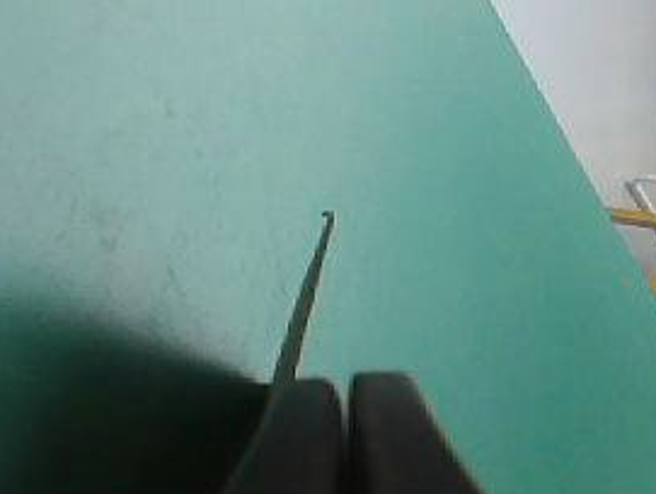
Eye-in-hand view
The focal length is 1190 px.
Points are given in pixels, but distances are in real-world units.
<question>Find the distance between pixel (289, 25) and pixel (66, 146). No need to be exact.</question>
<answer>Approximately 140 mm</answer>
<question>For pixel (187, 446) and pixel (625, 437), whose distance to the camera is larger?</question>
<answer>Pixel (625, 437)</answer>
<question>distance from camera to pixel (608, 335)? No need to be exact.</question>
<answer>Approximately 719 mm</answer>
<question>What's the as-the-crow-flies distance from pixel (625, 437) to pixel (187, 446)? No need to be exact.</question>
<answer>Approximately 425 mm</answer>
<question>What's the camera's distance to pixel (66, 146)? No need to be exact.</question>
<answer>Approximately 325 mm</answer>
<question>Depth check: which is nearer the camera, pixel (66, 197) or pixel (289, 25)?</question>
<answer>Pixel (66, 197)</answer>
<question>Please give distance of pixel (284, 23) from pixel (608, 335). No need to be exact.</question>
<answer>Approximately 361 mm</answer>
